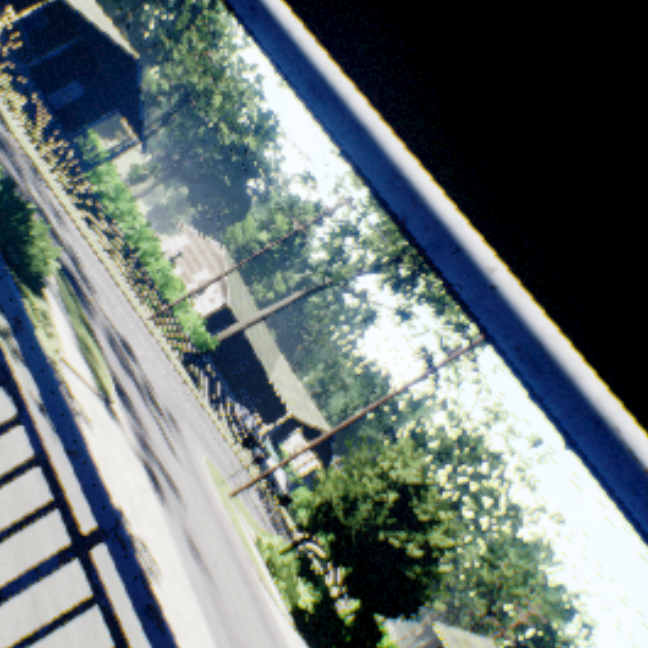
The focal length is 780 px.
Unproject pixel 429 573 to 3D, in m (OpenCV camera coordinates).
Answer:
(4.08, 9.94, 33.84)

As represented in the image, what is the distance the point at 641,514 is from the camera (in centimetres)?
388

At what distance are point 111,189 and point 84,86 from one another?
29.4 ft

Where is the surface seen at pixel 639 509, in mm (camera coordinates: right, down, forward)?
(1428, 826, 3884)

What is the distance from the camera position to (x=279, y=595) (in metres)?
27.7

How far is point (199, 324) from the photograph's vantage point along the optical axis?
1757 inches

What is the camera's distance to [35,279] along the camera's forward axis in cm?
1578

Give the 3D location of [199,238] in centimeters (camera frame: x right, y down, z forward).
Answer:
(-1094, -762, 6618)

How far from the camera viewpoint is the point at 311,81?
15.9 feet

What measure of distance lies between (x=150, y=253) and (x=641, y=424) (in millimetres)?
47223

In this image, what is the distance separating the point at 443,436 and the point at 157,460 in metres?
56.8

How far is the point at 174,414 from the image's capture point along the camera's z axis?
27.9 meters

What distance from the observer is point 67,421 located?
4166 millimetres

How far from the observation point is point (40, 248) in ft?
50.7

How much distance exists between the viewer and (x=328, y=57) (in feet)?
16.1

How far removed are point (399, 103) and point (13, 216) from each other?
1254 centimetres
